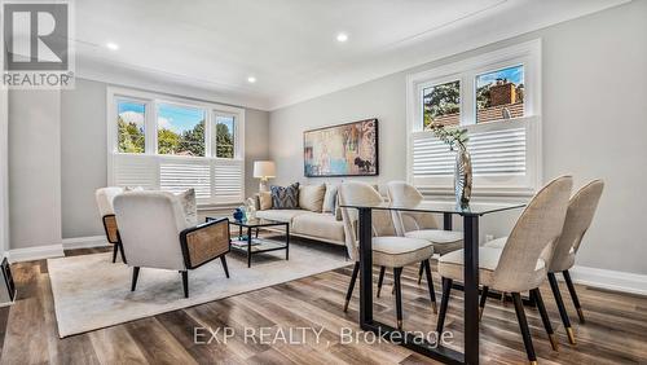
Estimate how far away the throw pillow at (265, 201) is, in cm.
567.2
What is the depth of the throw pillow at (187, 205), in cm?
287.1
